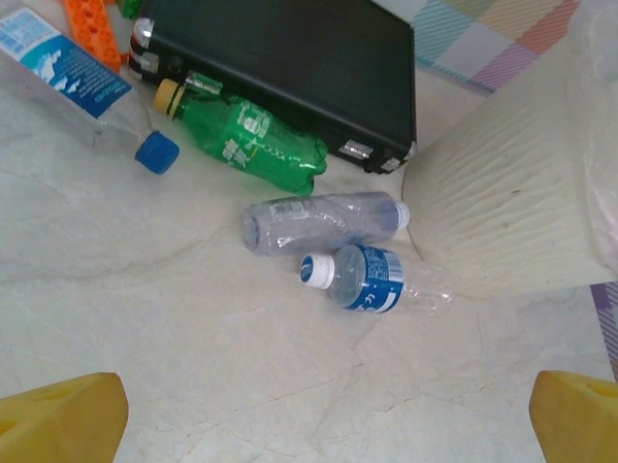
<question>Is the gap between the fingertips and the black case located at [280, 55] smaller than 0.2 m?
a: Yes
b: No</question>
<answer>b</answer>
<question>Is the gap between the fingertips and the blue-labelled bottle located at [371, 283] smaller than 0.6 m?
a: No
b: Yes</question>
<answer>b</answer>
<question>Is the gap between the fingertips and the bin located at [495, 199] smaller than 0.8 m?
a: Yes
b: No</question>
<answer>a</answer>
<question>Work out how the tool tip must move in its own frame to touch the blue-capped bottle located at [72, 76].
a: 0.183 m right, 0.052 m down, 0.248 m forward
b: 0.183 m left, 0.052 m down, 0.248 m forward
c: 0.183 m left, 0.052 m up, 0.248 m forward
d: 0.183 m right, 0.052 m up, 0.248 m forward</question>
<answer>c</answer>
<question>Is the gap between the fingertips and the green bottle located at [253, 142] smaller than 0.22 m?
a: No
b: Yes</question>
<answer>a</answer>
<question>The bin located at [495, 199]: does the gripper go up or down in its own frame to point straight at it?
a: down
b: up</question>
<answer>a</answer>
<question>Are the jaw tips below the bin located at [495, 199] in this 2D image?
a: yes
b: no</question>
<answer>a</answer>
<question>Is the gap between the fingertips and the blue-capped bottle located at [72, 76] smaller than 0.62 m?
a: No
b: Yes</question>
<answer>b</answer>
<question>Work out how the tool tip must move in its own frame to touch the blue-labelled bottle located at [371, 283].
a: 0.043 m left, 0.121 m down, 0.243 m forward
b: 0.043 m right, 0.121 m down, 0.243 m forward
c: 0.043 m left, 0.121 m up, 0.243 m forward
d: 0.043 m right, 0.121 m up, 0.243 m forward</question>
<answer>b</answer>
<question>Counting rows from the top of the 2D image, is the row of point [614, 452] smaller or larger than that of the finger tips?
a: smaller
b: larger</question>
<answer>b</answer>
